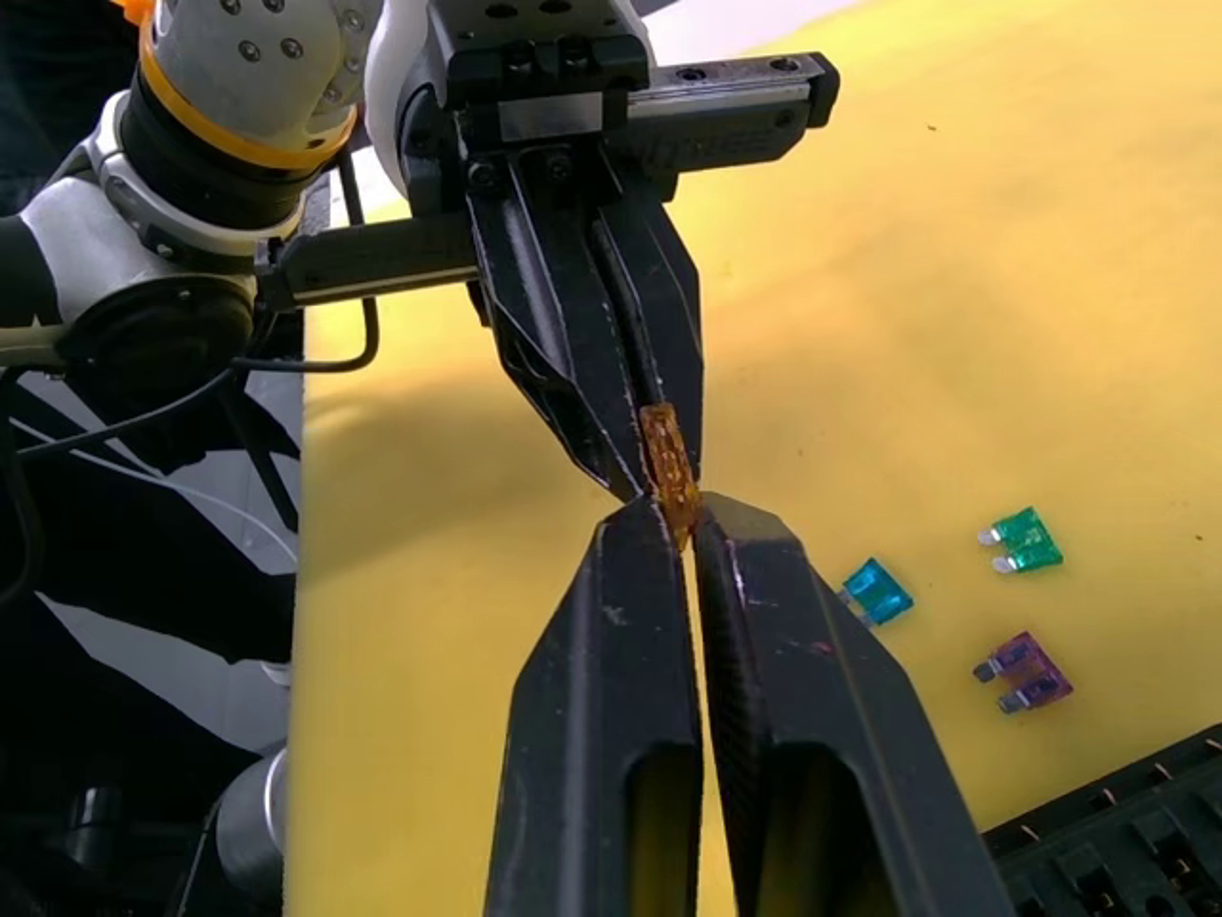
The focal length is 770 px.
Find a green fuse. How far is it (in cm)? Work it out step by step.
Position in the image: (1022, 541)
Edges: (993, 560), (1049, 532)
Apparent size = sqrt((1049 - 993)^2 + (560 - 532)^2) = 63 px
True size: about 1.7 cm
Depth = focal length * true size / apparent size = 770 * 1.7 / 63 = 20.8 cm
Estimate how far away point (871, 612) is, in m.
0.219
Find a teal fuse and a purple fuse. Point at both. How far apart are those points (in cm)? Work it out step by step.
Teal fuse: pixel (875, 593), depth: about 22.0 cm
Purple fuse: pixel (1022, 669), depth: about 19.9 cm
Gap in the image plane: about 3.5 cm
Depth gap = 22.0 - 19.9 = 2.1 cm
Distance = sqrt(gap in the image plane^2 + depth gap^2) = sqrt(3.5^2 + 2.1^2) = 4.1 cm
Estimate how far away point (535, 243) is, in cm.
12.5
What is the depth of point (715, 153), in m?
0.149
